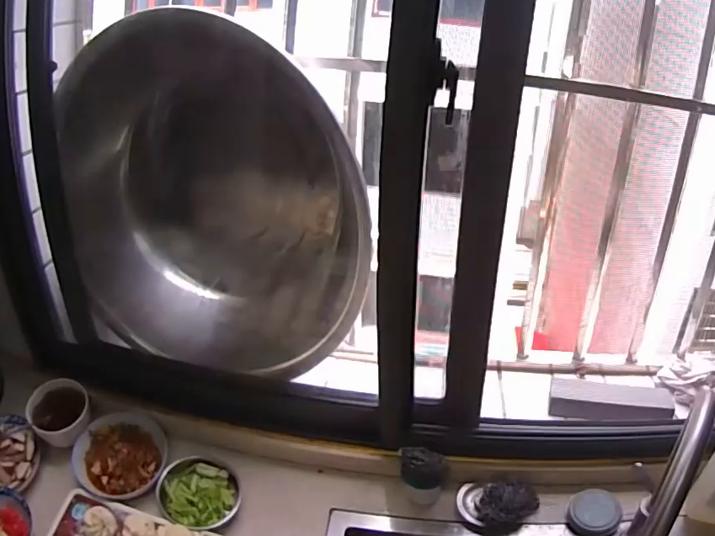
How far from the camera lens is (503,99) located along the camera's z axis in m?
0.523

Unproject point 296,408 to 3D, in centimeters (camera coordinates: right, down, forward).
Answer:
(-10.4, 21.6, 79.0)

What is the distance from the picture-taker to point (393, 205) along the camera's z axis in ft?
1.835

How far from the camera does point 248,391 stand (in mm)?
829

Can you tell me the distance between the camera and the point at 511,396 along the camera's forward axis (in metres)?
0.853

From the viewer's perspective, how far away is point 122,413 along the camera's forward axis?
810mm

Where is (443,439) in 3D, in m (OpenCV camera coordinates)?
(0.118, 0.263, 0.755)

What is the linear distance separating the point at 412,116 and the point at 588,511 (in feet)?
1.929

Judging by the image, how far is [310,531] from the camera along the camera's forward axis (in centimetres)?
65.7

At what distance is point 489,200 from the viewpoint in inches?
23.11

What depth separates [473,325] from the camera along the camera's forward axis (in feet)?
2.196

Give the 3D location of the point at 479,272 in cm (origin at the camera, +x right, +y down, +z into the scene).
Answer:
(15.0, 0.5, 62.9)

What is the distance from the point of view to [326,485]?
734 mm
